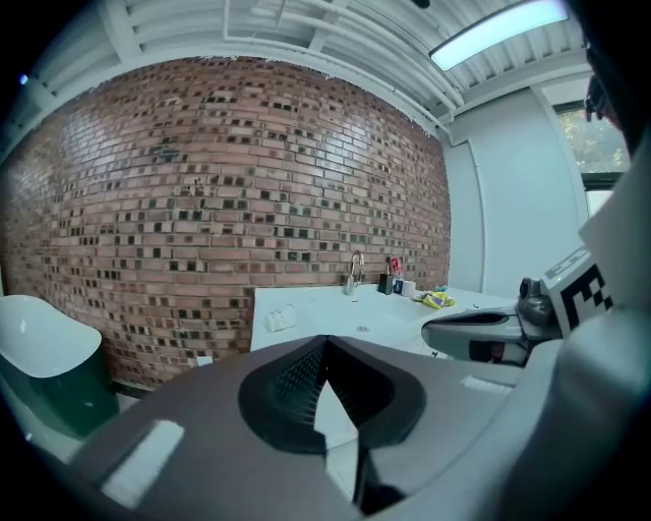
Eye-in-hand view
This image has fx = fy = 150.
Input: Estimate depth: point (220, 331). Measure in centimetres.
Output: Approx. 66.2 cm.
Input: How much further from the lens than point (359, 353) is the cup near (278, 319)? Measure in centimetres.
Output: Approx. 35.4 cm.
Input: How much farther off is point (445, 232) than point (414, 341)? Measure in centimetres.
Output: Approx. 89.3 cm.
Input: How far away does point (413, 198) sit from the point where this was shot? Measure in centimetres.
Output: Approx. 115.3 cm.
